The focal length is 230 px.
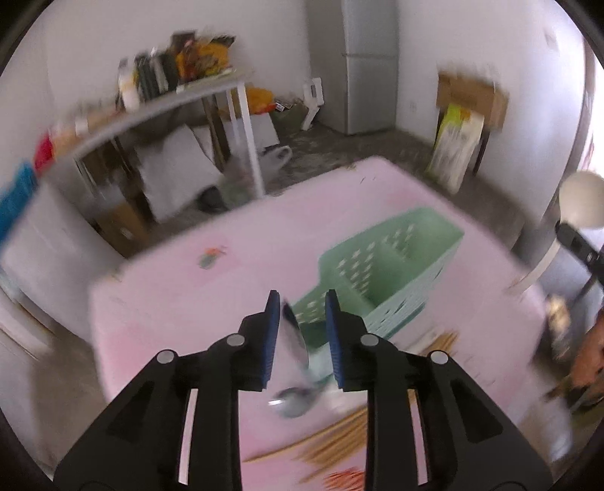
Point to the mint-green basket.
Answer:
(396, 272)

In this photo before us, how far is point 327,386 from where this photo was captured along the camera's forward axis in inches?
9.46

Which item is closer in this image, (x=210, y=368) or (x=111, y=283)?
(x=210, y=368)

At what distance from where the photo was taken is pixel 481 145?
1.238 m

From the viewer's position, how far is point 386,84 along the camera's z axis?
5.498ft

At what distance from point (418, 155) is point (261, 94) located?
144.0 centimetres

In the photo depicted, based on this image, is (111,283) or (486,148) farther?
(486,148)

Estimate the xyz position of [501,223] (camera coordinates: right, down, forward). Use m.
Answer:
(1.262, -0.109, 1.078)

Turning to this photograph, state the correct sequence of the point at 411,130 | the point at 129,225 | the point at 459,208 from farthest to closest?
the point at 411,130 > the point at 459,208 > the point at 129,225

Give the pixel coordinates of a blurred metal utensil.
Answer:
(295,336)

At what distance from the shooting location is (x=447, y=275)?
1.101 feet

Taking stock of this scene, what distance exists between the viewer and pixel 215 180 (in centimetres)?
145.8

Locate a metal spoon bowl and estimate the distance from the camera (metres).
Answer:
(295, 400), 0.230 metres

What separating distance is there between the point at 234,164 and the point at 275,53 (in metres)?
1.234

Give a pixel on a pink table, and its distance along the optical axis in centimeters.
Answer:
(189, 303), 33.3 centimeters

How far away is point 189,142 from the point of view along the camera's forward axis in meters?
1.256

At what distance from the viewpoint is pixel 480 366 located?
0.219 meters

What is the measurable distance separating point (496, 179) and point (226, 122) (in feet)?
6.989

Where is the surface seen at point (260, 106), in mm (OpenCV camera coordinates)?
(-361, -1120, 1690)

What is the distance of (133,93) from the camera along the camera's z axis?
624 mm

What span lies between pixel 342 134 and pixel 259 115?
784 millimetres
